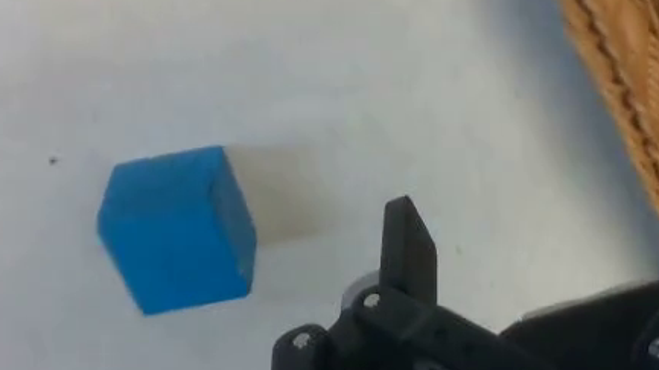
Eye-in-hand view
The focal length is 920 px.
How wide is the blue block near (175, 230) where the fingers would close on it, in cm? Close to 6.7 cm.
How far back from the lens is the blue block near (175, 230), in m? The blue block near (175, 230) sits about 0.377 m away.
